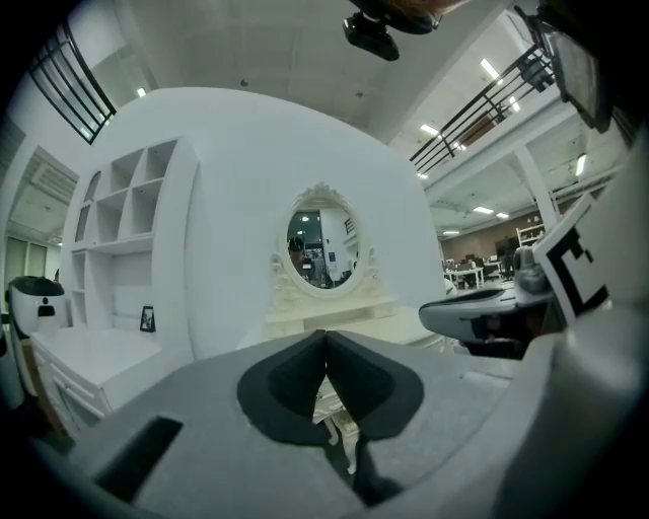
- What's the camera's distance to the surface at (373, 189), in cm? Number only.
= 112.0
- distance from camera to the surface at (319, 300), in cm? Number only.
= 82.6
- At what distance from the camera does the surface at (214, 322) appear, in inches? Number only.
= 27.5
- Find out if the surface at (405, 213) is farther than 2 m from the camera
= No.
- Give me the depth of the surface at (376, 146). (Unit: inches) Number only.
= 50.5
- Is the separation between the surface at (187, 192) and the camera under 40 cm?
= No.
